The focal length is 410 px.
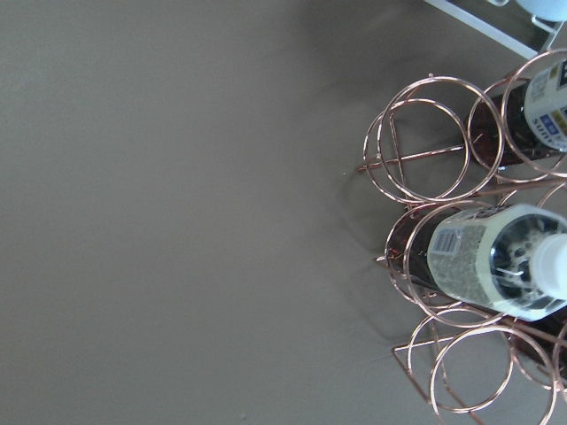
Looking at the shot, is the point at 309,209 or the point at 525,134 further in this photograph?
the point at 309,209

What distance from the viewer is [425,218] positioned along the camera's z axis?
0.340 m

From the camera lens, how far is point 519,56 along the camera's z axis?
1.223ft

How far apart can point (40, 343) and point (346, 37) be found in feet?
1.416

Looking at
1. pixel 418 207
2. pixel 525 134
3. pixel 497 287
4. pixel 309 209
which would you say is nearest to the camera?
pixel 497 287

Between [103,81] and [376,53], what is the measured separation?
0.874 ft

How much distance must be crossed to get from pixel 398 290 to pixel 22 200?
386 millimetres

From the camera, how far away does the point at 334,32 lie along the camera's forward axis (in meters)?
0.387

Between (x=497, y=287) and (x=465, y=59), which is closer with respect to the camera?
(x=497, y=287)

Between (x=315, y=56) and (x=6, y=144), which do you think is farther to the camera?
(x=6, y=144)

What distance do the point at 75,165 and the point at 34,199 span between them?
57 millimetres

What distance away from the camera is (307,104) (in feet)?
1.285

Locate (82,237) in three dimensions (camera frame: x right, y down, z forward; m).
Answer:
(-0.203, 0.023, 0.416)

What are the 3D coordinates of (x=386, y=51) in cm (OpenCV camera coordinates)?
(9.6, -15.2, 38.3)

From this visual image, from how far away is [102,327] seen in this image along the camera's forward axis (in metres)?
0.417

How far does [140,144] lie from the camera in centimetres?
40.7

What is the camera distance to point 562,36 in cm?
36.9

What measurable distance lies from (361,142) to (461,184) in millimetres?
100

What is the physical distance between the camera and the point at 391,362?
0.396 metres

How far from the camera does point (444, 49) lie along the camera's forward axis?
378mm

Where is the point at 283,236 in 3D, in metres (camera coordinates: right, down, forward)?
(0.000, 0.021, 0.399)

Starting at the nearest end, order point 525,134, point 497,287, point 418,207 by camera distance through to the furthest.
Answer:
point 497,287, point 525,134, point 418,207

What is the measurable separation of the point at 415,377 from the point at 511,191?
7.70 inches
